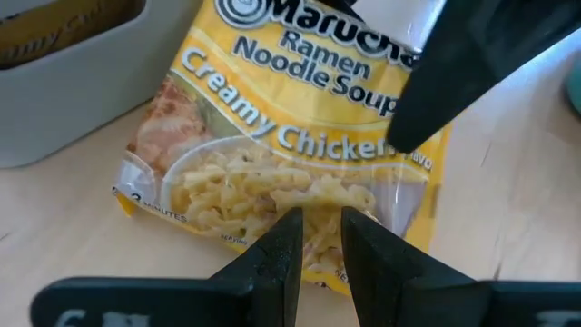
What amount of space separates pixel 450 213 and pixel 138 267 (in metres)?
0.162

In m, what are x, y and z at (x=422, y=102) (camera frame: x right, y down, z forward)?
(0.039, -0.019, 0.089)

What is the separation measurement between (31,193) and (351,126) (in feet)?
0.469

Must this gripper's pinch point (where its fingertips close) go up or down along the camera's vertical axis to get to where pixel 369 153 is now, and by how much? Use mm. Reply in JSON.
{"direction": "up", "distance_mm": 24}

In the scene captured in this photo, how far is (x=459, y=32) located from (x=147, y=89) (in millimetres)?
140

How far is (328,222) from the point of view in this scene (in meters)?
0.113

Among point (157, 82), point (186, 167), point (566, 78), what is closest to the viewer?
point (186, 167)

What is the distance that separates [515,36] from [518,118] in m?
0.151

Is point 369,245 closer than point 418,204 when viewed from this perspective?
Yes

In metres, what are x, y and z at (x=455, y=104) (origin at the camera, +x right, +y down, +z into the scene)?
(0.051, -0.020, 0.092)

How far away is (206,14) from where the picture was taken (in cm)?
12.0

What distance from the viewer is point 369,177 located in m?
0.115

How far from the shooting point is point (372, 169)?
115mm

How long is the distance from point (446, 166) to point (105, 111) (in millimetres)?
189

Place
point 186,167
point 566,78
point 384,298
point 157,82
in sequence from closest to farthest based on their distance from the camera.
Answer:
point 384,298
point 186,167
point 157,82
point 566,78

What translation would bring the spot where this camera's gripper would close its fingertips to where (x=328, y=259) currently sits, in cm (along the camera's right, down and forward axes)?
(0.4, 1.7, 0.5)

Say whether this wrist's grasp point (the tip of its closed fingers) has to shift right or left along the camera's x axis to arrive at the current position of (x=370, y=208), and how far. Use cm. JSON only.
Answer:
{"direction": "right", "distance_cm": 2.0}

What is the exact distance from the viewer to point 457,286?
41 millimetres

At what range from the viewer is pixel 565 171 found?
194 millimetres

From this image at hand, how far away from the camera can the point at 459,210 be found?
167 mm

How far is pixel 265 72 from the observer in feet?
0.390

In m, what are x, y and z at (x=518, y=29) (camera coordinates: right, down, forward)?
(0.068, -0.041, 0.087)

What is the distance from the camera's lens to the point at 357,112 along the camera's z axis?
118mm

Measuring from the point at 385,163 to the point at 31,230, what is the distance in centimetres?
15.0

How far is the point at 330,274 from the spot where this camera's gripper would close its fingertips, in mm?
25

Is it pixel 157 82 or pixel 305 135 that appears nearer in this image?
pixel 305 135

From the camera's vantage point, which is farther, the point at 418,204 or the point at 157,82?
the point at 157,82
